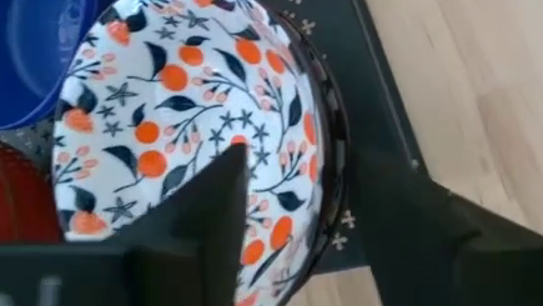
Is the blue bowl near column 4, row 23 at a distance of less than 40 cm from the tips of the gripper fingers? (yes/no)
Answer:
yes
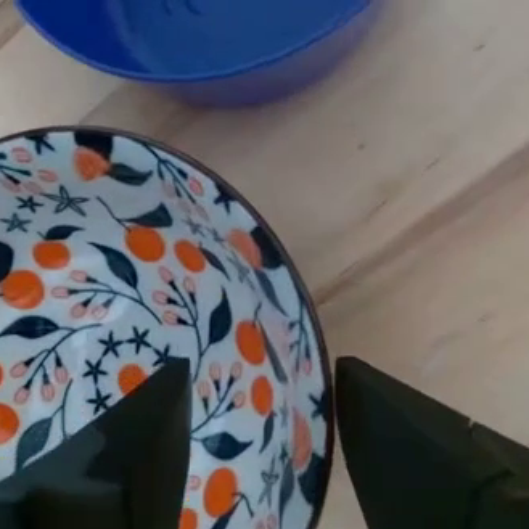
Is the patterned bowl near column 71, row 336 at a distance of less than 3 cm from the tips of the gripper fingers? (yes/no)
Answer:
no
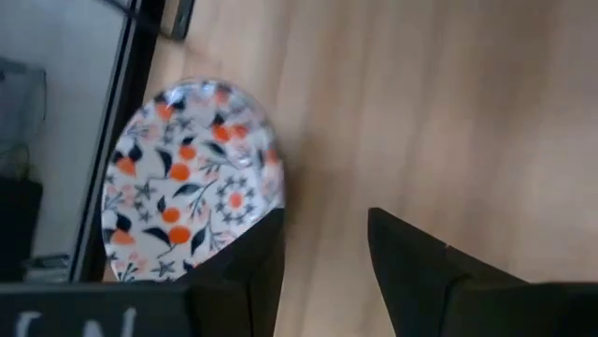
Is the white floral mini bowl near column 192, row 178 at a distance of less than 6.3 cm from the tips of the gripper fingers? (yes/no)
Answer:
no
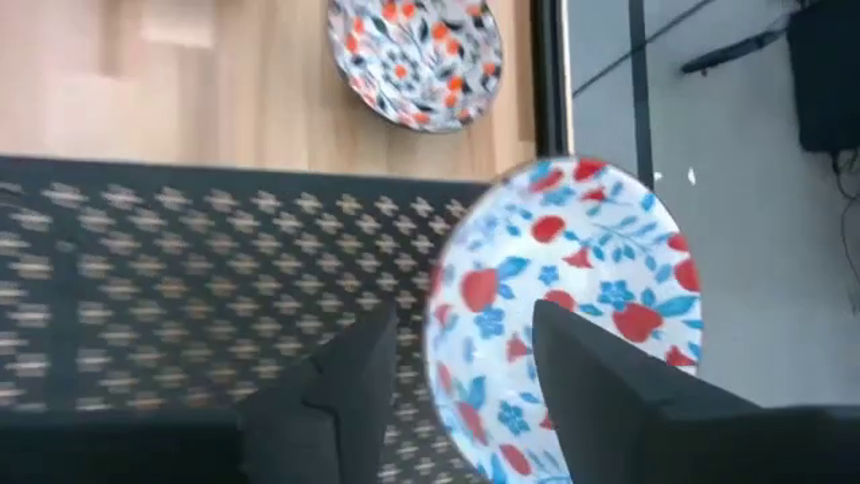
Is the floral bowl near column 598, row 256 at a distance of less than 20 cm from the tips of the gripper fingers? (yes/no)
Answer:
yes
